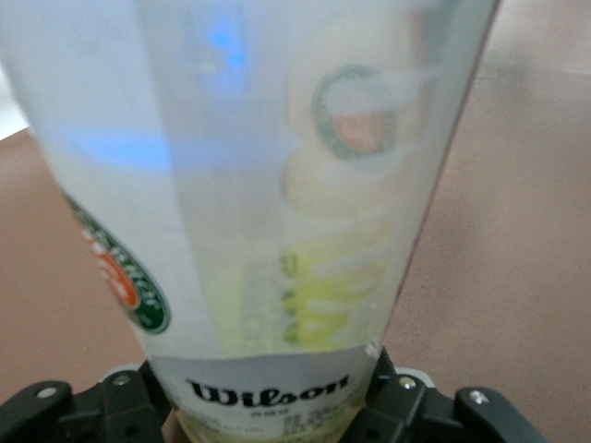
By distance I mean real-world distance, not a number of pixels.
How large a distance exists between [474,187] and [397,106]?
0.221 metres

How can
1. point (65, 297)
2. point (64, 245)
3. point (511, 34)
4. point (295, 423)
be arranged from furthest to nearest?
point (511, 34)
point (64, 245)
point (65, 297)
point (295, 423)

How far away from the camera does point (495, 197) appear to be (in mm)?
247

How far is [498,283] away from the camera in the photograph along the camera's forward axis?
0.638ft

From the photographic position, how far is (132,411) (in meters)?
0.084

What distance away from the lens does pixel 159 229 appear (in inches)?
2.29

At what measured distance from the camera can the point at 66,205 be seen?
265 mm

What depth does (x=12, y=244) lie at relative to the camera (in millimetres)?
236

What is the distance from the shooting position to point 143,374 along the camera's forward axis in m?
0.107

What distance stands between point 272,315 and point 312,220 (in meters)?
0.021

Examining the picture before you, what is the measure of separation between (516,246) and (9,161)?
15.95 inches

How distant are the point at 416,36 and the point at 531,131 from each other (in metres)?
0.308

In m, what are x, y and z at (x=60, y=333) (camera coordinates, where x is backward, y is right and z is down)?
(-0.185, -0.124, 0.057)

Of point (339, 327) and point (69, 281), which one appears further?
point (69, 281)

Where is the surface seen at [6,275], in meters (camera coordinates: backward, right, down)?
(-0.216, -0.178, 0.030)

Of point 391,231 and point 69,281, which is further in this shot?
point 69,281

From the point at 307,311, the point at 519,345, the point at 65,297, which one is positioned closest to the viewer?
the point at 307,311

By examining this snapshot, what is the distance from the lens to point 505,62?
420 millimetres

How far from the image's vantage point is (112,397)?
0.295 feet

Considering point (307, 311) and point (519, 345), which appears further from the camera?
point (519, 345)

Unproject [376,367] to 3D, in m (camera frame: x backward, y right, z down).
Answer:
(-0.116, 0.025, 0.046)

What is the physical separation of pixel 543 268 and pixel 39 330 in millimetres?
277

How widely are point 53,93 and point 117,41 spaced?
0.013 metres
